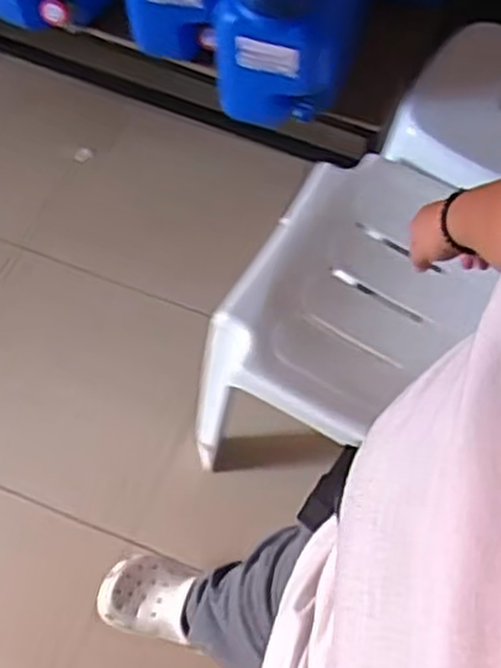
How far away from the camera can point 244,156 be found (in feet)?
5.059

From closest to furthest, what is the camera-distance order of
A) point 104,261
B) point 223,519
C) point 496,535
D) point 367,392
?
point 496,535 < point 367,392 < point 223,519 < point 104,261

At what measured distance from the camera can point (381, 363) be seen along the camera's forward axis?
3.238ft

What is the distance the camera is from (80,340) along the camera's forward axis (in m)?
1.379

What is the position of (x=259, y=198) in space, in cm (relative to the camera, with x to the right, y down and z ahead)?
(1.9, -27.3, 154.9)

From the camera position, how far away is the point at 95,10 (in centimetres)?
116.6

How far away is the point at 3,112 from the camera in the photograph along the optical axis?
160.7 cm

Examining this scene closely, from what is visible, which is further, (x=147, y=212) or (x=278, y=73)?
(x=147, y=212)

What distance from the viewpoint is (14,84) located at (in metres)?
1.603

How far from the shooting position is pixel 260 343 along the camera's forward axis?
0.935 m

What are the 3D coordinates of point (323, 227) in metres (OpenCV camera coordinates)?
(0.100, -0.144, 1.048)

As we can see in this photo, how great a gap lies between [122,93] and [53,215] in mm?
282

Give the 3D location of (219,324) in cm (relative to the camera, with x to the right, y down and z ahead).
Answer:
(-3.9, -1.4, 98.8)

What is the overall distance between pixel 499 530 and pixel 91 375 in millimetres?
1163

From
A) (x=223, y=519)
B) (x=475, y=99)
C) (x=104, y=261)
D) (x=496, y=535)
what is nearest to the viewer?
(x=496, y=535)

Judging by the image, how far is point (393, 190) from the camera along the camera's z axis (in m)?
1.056

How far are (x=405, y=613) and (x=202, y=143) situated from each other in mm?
1365

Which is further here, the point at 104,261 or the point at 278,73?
the point at 104,261

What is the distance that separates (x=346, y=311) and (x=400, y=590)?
28.77 inches

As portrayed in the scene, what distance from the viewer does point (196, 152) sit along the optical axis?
1.553 m

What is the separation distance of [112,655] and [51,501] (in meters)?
0.247

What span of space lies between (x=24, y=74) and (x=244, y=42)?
81.3 cm

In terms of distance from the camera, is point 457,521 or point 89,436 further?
point 89,436
